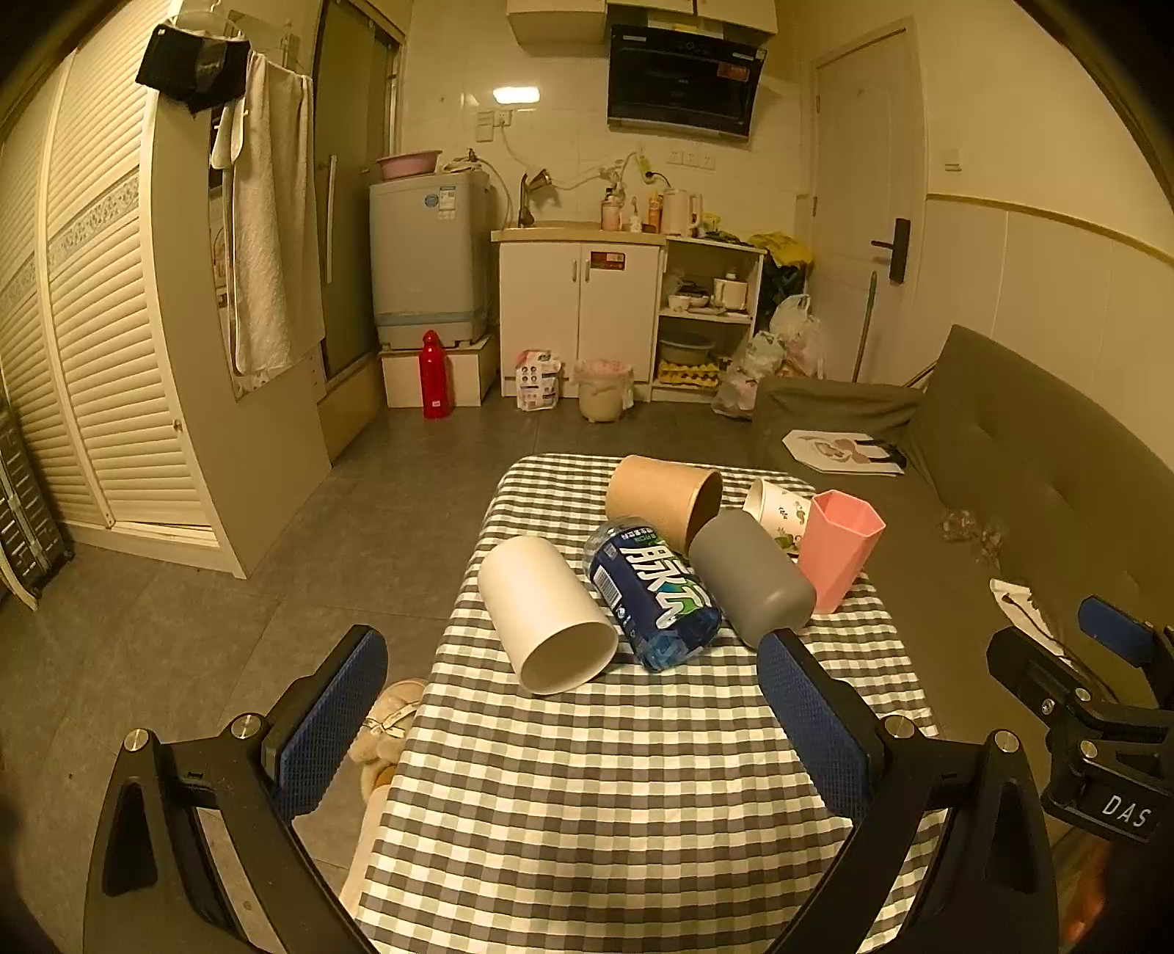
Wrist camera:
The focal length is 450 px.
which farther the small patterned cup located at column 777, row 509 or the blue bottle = The small patterned cup
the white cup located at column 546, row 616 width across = 2.6 in
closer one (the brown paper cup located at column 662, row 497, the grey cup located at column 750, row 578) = The grey cup
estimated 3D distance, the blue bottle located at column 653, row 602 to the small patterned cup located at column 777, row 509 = 7.2 in
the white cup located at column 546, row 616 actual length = 4.6 in
